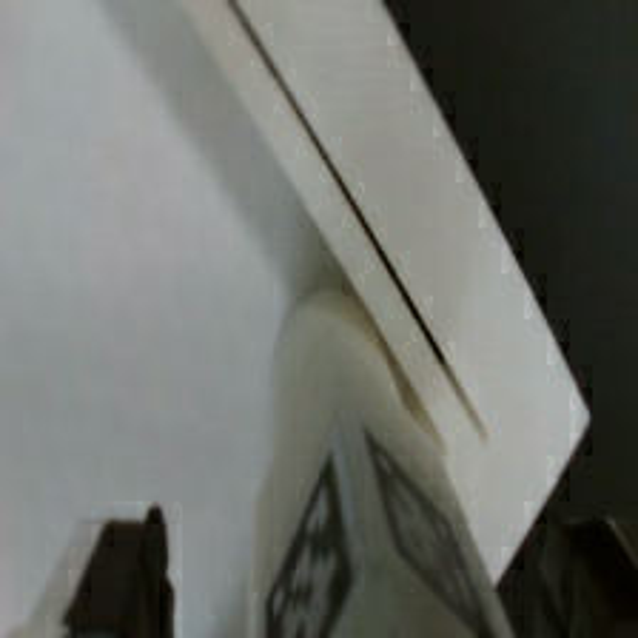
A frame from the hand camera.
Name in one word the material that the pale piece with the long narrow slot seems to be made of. plastic
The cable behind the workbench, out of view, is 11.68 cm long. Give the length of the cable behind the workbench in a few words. 11.68 cm
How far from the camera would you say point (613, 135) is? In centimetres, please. 13.1 cm
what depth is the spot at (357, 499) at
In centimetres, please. 6.3 cm
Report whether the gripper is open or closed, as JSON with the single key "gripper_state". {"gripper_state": "open"}
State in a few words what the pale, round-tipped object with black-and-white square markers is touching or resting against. a white slotted piece
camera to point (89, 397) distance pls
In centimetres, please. 12.3 cm
